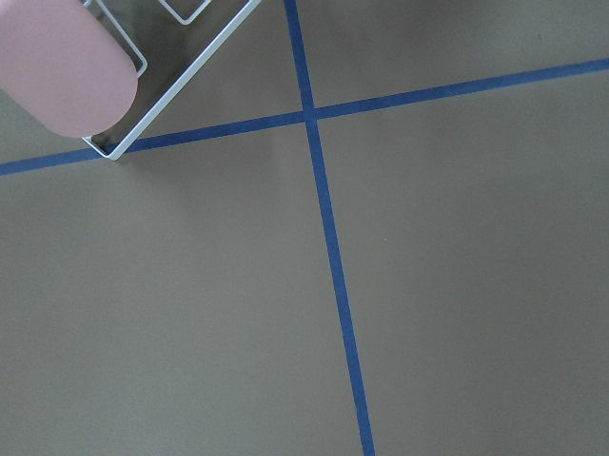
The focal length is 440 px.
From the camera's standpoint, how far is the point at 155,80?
1.224ft

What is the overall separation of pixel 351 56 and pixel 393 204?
131 mm

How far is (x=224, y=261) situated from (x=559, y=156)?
0.299m

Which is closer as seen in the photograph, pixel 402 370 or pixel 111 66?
pixel 111 66

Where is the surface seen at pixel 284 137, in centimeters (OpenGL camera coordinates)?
(-1.7, 7.9, -37.6)

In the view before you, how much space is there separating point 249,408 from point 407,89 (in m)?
0.303

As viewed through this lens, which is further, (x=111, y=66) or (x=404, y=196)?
(x=404, y=196)

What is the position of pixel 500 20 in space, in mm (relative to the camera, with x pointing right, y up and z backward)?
(167, 179, -375)

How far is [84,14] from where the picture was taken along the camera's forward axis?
26.5 centimetres

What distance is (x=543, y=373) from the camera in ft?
1.235

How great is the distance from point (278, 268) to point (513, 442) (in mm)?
250

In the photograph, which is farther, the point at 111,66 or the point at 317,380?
the point at 317,380

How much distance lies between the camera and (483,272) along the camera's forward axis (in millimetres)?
376

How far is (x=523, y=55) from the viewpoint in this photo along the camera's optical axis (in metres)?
0.375

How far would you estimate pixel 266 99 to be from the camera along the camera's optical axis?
1.233ft

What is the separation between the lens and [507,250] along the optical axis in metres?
0.376

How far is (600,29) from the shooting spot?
1.230 ft

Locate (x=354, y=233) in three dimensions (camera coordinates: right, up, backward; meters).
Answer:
(0.043, -0.003, -0.376)

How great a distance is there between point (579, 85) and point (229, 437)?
424 mm

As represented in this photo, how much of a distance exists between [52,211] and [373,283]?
0.280 meters

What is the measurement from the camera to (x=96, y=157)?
0.375 meters
